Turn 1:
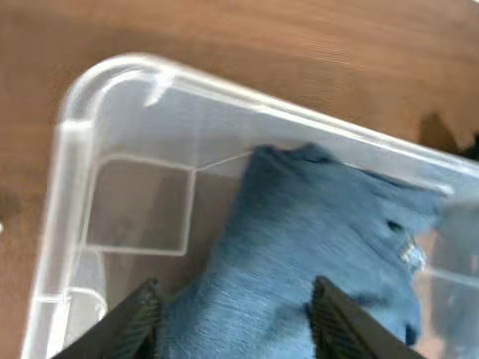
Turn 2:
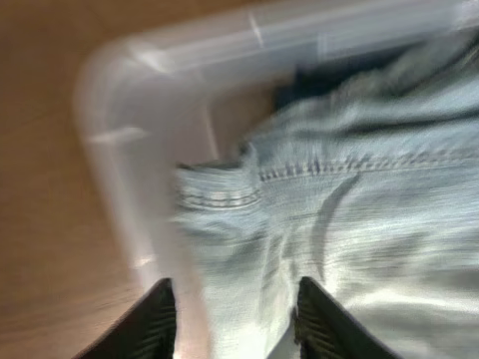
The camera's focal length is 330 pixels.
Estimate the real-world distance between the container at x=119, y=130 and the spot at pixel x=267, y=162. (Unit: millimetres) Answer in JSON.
{"answer_mm": 151}

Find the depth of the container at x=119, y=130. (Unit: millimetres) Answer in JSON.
{"answer_mm": 273}

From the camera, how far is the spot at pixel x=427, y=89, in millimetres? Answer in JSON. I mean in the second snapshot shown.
{"answer_mm": 146}

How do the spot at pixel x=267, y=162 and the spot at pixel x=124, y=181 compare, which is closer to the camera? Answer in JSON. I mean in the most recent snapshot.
{"answer": "spot at pixel x=267, y=162"}

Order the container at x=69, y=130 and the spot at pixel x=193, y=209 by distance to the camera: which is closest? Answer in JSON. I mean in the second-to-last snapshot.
{"answer": "container at x=69, y=130"}

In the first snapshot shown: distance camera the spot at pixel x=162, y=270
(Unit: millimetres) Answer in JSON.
{"answer_mm": 250}

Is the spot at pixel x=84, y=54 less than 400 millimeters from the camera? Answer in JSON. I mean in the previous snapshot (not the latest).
{"answer": true}

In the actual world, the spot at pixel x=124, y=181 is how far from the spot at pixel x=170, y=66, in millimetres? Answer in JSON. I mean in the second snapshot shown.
{"answer_mm": 107}

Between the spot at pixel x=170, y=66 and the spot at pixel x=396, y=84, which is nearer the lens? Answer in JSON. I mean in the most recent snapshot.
{"answer": "spot at pixel x=396, y=84"}

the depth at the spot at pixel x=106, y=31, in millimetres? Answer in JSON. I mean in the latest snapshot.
{"answer_mm": 252}

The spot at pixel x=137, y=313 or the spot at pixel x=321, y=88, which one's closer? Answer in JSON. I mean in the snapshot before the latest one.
{"answer": "spot at pixel x=137, y=313"}

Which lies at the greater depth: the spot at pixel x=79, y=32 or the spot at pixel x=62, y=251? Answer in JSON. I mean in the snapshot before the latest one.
{"answer": "spot at pixel x=79, y=32"}

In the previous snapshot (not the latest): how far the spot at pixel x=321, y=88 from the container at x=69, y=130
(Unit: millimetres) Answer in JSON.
{"answer_mm": 287}

